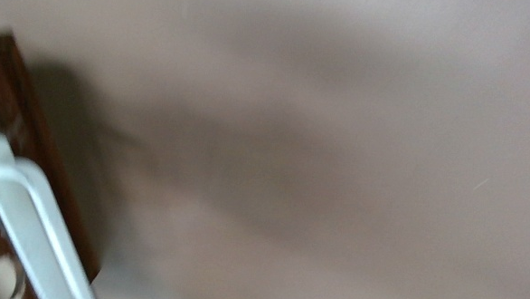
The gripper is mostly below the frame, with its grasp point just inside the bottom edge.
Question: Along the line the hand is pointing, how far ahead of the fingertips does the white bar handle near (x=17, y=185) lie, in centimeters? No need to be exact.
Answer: 14 cm

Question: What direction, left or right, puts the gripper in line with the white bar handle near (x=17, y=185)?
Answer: Left

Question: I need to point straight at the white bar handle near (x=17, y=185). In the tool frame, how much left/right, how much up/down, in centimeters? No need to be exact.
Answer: Left: 18 cm, then up: 3 cm

